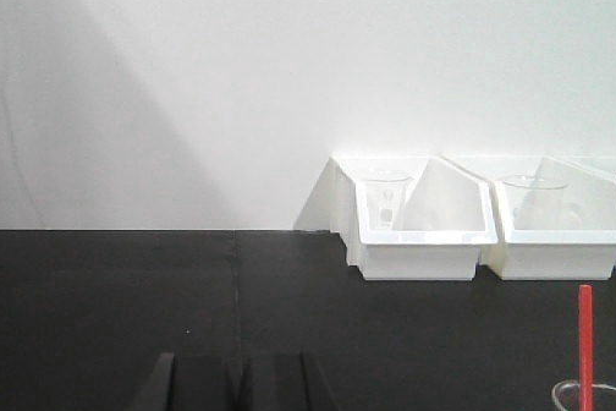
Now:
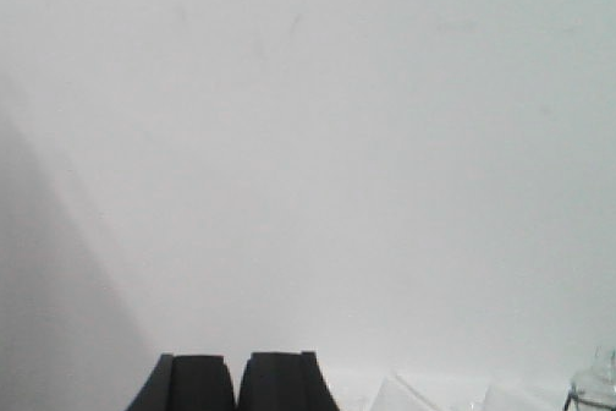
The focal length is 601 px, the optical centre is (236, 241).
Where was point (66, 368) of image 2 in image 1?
[101, 166]
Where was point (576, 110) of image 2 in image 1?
out of view
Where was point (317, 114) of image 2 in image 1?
out of view
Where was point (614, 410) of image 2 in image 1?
out of view
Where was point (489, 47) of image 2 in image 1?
out of view
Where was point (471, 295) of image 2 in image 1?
[529, 60]
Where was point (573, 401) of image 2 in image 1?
out of view
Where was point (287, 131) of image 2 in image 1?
out of view
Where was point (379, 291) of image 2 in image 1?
[426, 64]
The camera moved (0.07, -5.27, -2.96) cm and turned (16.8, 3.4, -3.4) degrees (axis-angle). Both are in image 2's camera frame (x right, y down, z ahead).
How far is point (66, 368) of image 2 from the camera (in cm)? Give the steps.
In image 1: (101, 166)
Lens distortion: small
Corrected for the turn = (101, 166) rotated by (-16.8, -3.4, 3.4) degrees = (62, 335)
Parallax in y = 335 - 368 = -33 px
Pixels from centre = 335 - 241 = 94 px
Depth = (focal length * move down - pixels from centre * move ahead) / parallax = (601 * (-5.27) - 94 * (-2.96)) / (-33) = (-3167.27 - (-278.24)) / (-33) = -2889.03 / (-33) = 87.5 cm
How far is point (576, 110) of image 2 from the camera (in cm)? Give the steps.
In image 1: out of view, so can't triangulate
Depth: about 92.2 cm
